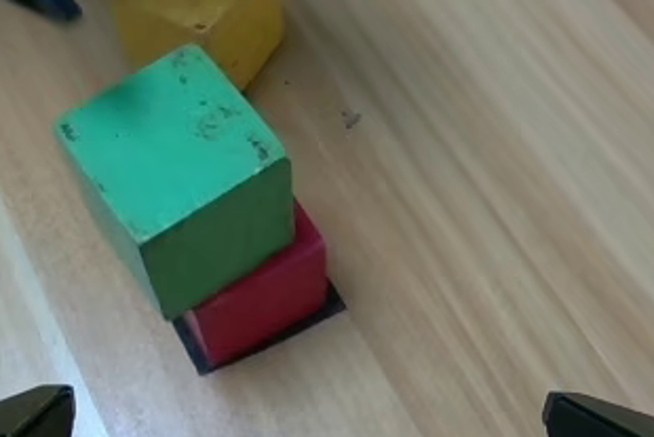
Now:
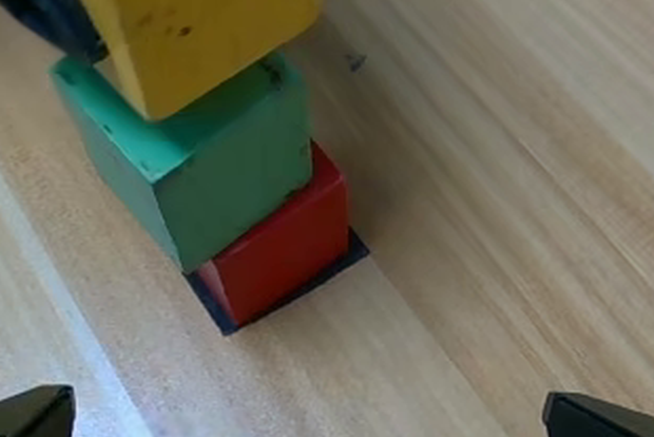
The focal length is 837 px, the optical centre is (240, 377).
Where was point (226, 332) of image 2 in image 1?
[202, 372]
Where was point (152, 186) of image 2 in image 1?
[139, 247]
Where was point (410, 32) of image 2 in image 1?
[405, 96]
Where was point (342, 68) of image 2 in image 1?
[337, 124]
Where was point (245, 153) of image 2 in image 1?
[231, 217]
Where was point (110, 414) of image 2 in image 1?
out of view
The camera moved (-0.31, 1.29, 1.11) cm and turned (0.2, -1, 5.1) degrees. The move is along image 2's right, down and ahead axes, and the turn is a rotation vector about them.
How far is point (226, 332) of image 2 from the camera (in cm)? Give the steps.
In image 1: (202, 372)
Lens distortion: small
Corrected for the turn = (202, 372) rotated by (-0.2, 1, -5.1) degrees = (216, 378)
Shift in y = 378 - 332 = 46 px
Pixels from centre = 378 - 377 = 1 px
Depth = (focal length × move down - pixels from centre × move ahead) / shift = (837 × 1.29 - 1 × 1.11) / 46 = (1079.73 - 1.11) / 46 = 1078.62 / 46 = 23.4 cm
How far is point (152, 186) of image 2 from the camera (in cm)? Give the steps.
In image 1: (139, 247)
Lens distortion: small
Corrected for the turn = (139, 247) rotated by (-0.2, 1, -5.1) degrees = (143, 259)
Shift in y = 259 - 186 = 73 px
Pixels from centre = 259 - 377 = -118 px
Depth = (focal length × move down - pixels from centre × move ahead) / shift = (837 × 1.29 - (-118) × 1.11) / 73 = (1079.73 - (-130.98)) / 73 = 1210.71 / 73 = 16.6 cm
